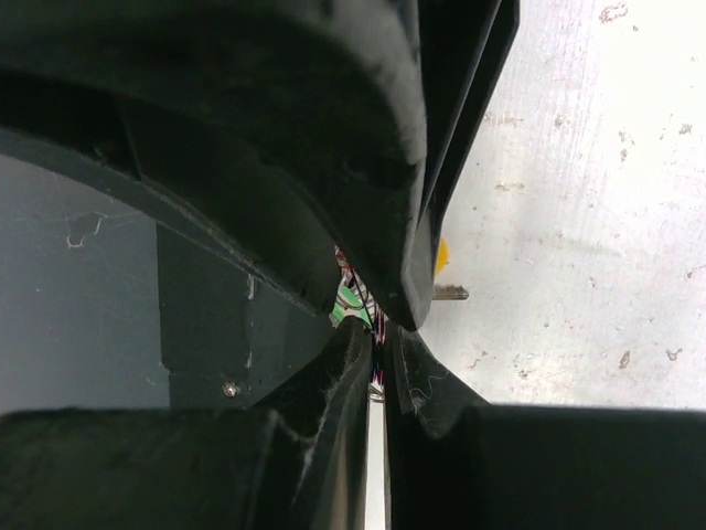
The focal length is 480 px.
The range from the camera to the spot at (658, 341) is 24.2 cm.
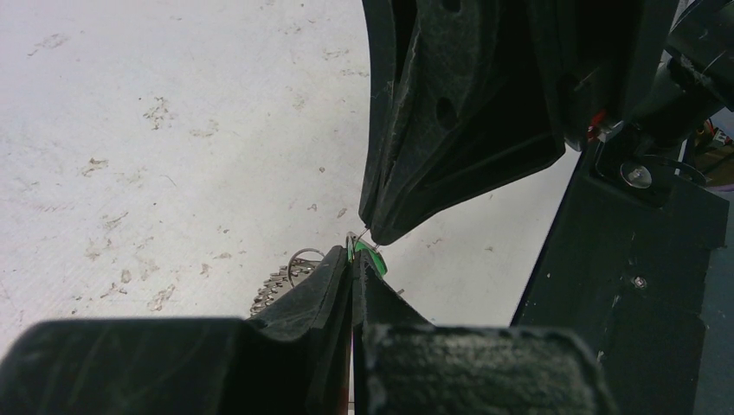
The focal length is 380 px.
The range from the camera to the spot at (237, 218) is 29.9 cm.
